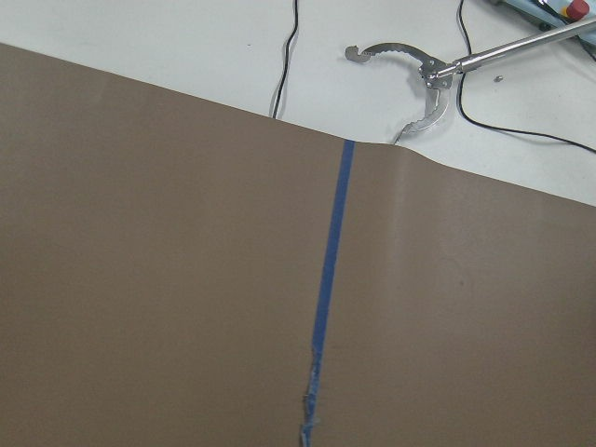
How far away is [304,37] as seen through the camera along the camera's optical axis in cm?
59.0

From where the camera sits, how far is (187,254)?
0.36m

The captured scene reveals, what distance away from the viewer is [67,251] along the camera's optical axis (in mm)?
341

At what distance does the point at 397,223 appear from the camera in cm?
39.8

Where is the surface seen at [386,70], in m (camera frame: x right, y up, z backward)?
(0.121, 0.213, -0.593)

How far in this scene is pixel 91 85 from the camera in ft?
1.29

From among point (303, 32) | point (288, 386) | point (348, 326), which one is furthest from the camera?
point (303, 32)

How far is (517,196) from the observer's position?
43.0 cm

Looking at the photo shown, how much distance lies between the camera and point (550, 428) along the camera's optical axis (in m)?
0.36

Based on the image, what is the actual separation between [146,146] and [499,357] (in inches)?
14.05

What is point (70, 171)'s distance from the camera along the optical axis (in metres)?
0.36

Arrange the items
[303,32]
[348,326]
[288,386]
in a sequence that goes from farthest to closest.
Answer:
1. [303,32]
2. [348,326]
3. [288,386]

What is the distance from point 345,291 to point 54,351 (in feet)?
0.75

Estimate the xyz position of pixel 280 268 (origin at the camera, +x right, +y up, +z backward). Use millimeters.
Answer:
(-15, -36, -365)

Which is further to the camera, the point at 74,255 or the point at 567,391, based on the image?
the point at 567,391

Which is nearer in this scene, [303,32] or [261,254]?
[261,254]

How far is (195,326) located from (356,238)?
0.510 ft

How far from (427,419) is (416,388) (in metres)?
0.02

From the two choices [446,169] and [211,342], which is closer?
[211,342]

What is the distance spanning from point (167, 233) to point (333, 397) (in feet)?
0.62

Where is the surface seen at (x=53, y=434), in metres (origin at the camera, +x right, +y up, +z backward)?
(-0.169, -0.144, -0.298)

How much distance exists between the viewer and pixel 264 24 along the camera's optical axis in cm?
58.6

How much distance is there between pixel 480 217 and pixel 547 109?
31.6 centimetres
